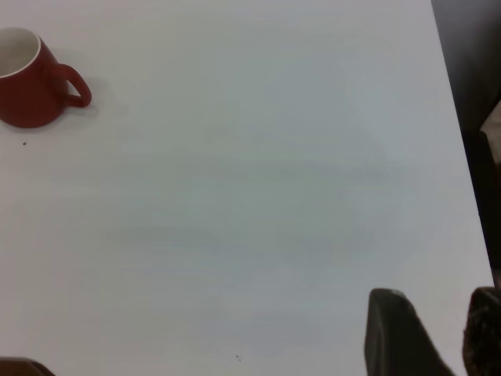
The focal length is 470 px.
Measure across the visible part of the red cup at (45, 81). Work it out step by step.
Real size ≈ 9.6 cm
Endpoints: (45, 45), (45, 124)
Apparent size = 124 − 45 = 79 px
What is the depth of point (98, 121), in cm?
58.6
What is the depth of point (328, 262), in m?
0.491
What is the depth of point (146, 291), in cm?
48.0
